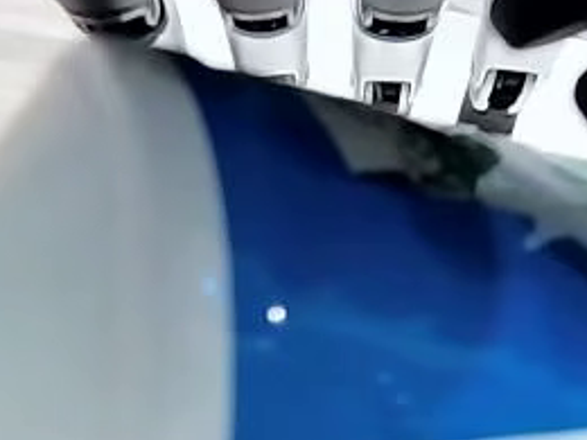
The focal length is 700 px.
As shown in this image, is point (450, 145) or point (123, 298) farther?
point (450, 145)

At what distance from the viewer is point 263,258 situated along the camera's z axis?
0.239 feet

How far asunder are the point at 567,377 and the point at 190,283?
43 millimetres

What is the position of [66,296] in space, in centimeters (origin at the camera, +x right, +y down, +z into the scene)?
(-2.2, 0.8, 7.0)

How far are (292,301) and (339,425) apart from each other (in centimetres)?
1.3

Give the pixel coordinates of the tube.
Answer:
[393,362]

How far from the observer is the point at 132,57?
87 millimetres

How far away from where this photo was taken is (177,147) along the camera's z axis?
0.256 ft

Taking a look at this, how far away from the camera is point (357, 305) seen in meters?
0.074

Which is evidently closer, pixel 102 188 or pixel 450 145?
pixel 102 188

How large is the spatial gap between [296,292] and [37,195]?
3.0 cm

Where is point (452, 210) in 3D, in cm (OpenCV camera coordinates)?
(2.0, -0.1, 8.6)

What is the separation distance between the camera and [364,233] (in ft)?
0.260

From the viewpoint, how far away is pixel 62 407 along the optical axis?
0.067 m

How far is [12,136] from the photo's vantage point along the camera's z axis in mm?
87

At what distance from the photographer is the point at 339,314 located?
7.3cm

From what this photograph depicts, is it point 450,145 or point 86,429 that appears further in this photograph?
point 450,145
